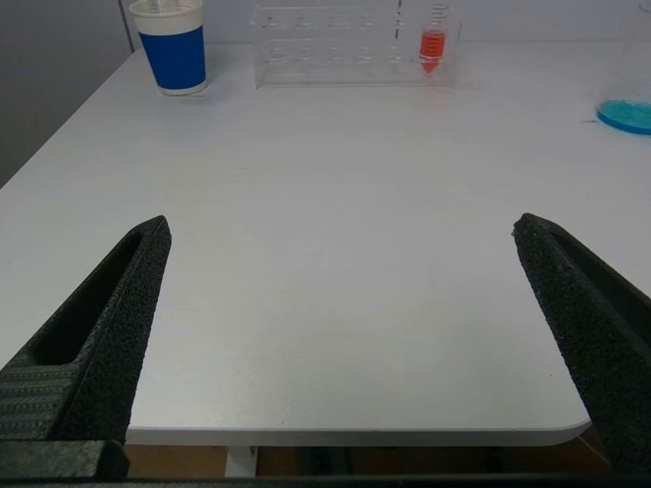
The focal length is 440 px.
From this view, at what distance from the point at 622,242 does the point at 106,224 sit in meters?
0.372

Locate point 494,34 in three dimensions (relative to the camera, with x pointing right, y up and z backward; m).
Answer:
(0.249, 0.310, -0.648)

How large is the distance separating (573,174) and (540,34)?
1.278ft

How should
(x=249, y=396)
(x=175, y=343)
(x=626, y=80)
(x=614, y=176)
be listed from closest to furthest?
(x=249, y=396) → (x=175, y=343) → (x=614, y=176) → (x=626, y=80)

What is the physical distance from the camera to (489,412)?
21.5cm

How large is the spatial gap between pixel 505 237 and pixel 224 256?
19.8cm

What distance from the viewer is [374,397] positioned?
0.221 metres

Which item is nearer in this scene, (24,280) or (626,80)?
(24,280)

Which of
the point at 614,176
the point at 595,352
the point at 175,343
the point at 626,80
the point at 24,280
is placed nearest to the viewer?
the point at 595,352

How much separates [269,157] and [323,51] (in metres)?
0.198

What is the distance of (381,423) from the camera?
21.0cm

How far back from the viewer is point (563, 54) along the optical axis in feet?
1.986

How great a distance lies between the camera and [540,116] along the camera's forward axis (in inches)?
17.92

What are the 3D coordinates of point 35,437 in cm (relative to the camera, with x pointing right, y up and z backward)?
(-4.1, -2.7, -6.0)

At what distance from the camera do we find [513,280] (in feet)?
0.919

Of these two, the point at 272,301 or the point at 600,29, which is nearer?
the point at 272,301

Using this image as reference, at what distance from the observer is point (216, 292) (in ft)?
0.899

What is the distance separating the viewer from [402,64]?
517 mm

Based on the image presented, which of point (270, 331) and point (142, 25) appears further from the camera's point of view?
point (142, 25)

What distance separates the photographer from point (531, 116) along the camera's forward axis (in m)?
0.456

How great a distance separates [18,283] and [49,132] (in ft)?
2.219

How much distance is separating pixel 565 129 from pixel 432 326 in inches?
11.72

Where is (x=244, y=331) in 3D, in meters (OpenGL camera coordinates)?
(-0.047, -0.051, -0.251)
